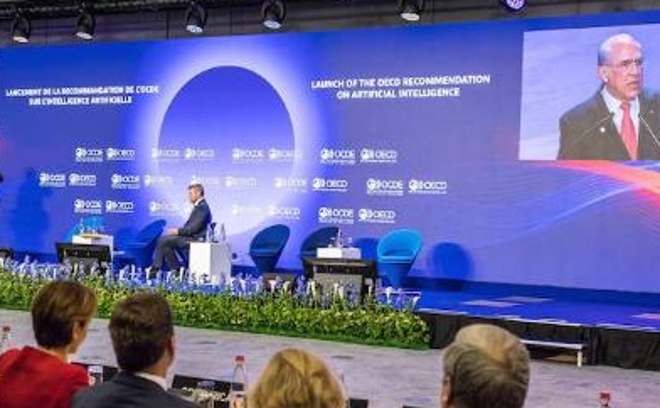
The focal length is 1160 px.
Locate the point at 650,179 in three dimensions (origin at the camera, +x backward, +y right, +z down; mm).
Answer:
(-11343, 3107, -237)

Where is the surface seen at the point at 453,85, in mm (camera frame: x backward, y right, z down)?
(-12534, 1333, -1281)

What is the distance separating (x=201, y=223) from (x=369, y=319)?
334 centimetres

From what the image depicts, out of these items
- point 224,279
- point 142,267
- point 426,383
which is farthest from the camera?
point 142,267

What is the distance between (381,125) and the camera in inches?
508

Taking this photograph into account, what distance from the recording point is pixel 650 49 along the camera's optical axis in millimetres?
11333

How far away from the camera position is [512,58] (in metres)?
12.2

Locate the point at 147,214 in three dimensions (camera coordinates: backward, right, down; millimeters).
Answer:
(-14285, -2266, 136)

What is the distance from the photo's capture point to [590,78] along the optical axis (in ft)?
38.2

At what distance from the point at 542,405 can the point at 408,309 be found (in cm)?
267

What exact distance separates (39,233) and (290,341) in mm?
6372

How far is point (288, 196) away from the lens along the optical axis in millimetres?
13429

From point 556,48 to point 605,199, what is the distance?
163 cm

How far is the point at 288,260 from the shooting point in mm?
13388

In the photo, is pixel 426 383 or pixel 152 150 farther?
pixel 152 150

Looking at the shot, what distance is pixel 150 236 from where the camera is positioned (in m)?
13.8

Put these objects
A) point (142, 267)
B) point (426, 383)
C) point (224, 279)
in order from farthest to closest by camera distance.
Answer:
point (142, 267) → point (224, 279) → point (426, 383)

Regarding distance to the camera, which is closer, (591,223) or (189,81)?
(591,223)

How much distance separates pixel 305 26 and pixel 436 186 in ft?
9.68

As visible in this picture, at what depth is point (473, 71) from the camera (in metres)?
12.4

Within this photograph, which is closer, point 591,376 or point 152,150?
point 591,376

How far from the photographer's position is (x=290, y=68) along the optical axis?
13.5 m

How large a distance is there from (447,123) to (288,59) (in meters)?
2.18
